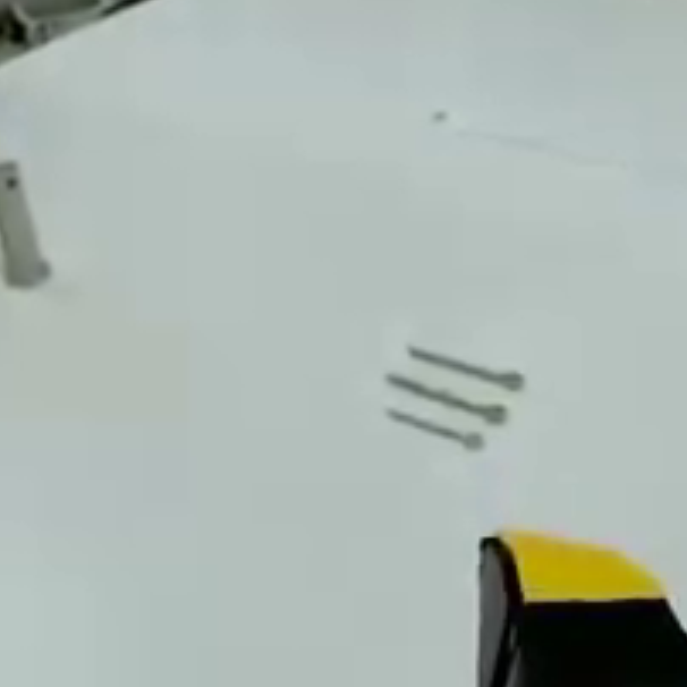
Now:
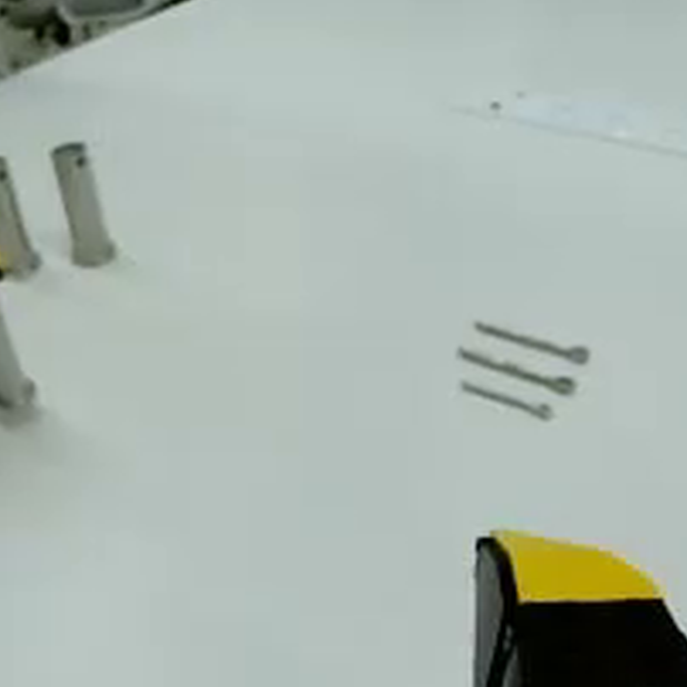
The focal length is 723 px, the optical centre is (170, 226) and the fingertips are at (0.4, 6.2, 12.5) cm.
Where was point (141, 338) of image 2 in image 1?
[78, 355]
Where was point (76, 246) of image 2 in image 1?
[9, 266]
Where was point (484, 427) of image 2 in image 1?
[412, 454]
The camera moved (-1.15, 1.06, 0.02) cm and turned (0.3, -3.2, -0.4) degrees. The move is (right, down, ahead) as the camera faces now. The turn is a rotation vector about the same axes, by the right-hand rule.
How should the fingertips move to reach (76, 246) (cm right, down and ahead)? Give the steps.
In image 1: (9, 266)
Lens distortion: too large to triangulate
Estimated depth ≈ 38.3 cm
Right of the camera = (x - centre x) · depth / focal length = (76 - 170) · 38.3 / 723 = -5.0 cm
Down from the camera = (y - centre y) · depth / focal length = (246 - 226) · 38.3 / 723 = 1.1 cm
Offset = (right, down, depth) - fingertips = (-5.0, 1.1, 38.3) - (0.4, 6.2, 12.5) = (-5.4, -5.1, 25.8) cm
Between the fingers? no
